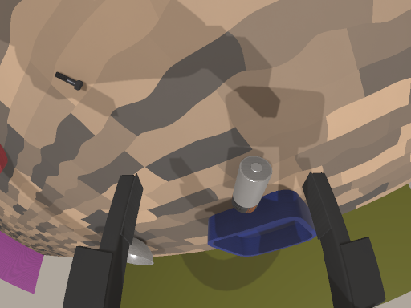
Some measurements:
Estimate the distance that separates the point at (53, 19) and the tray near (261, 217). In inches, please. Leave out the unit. 9.2
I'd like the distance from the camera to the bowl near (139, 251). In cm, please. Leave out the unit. 29.1
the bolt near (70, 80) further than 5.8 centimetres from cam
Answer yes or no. Yes
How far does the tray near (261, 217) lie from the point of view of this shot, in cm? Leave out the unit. 18.9
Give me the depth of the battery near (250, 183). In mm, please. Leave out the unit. 144
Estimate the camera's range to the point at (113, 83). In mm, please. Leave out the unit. 114
